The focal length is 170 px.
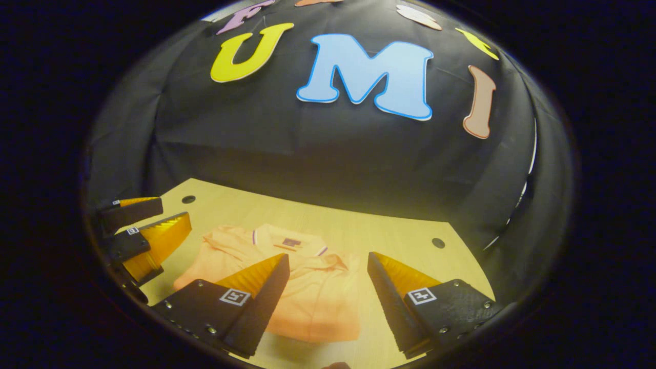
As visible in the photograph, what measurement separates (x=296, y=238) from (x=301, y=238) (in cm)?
1.1

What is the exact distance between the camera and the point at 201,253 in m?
0.241

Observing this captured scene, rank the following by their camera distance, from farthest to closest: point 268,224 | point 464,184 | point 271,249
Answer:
point 464,184 → point 268,224 → point 271,249

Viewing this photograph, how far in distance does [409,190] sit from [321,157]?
29.0 cm

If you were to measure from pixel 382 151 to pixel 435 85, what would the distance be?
0.279 m

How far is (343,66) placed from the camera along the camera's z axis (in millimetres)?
303

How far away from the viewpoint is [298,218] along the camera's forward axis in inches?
17.21

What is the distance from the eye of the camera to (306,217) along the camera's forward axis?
45.1cm

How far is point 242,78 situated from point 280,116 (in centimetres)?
22.2

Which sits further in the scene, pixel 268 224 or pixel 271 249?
pixel 268 224

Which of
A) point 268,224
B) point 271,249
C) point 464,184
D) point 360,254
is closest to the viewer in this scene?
point 271,249

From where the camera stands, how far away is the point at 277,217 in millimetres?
425

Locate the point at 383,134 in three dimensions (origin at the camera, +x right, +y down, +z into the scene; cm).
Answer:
(14.0, -15.8, 38.2)

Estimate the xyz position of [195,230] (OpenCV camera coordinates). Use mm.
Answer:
(-331, 116, 294)

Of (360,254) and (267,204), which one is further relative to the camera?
(267,204)

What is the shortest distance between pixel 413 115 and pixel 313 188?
36.7cm

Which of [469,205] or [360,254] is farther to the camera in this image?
[469,205]

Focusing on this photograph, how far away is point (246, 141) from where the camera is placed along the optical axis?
0.429m

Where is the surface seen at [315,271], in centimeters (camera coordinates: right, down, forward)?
(-2.4, 17.6, 27.1)

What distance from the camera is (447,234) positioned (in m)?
0.433

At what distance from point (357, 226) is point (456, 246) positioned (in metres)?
0.351

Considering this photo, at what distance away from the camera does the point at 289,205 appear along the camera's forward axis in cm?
49.0

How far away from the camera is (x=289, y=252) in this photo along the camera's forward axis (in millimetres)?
307
